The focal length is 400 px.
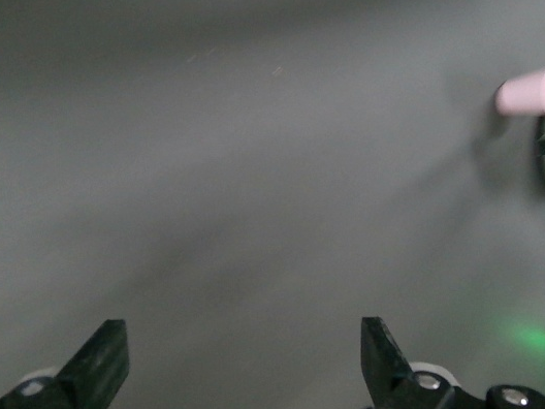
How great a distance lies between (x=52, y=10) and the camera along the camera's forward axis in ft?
1.105

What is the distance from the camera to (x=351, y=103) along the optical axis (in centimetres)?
52.2

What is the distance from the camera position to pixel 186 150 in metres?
0.407

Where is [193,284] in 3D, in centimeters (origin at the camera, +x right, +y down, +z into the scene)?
(-8.2, 8.3, 41.8)

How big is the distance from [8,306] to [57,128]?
155 mm

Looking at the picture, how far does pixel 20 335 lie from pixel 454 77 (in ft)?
2.188

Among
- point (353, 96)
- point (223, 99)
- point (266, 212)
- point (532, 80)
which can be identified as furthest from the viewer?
point (532, 80)

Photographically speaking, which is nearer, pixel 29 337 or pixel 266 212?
pixel 29 337

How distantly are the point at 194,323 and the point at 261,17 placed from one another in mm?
345

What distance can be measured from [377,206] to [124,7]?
388 millimetres

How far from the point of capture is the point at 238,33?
43.1 cm

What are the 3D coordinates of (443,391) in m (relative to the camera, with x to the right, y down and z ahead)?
(0.043, 0.048, 0.103)

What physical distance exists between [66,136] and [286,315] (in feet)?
1.007

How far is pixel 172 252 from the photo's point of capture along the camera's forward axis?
405 mm

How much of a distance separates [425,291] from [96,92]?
0.528 m

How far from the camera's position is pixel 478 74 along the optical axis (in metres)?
0.670

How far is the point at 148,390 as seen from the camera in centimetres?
39.8

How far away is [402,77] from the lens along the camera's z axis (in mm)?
570

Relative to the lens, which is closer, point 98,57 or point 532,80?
point 98,57

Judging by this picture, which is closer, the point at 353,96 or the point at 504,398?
the point at 504,398

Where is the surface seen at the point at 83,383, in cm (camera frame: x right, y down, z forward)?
(-5.5, 5.2, 11.7)

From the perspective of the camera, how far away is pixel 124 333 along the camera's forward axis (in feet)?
0.489

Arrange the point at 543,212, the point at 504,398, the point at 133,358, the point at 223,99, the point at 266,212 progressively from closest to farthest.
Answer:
the point at 504,398
the point at 133,358
the point at 223,99
the point at 266,212
the point at 543,212
